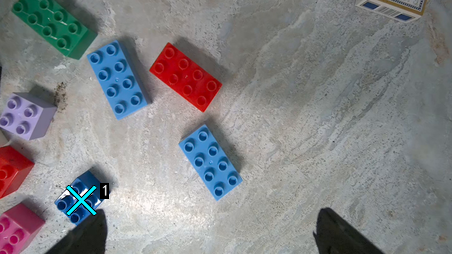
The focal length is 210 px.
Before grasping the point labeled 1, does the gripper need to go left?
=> Yes
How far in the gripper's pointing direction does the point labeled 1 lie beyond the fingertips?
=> Roughly 3 in ahead of the tips.
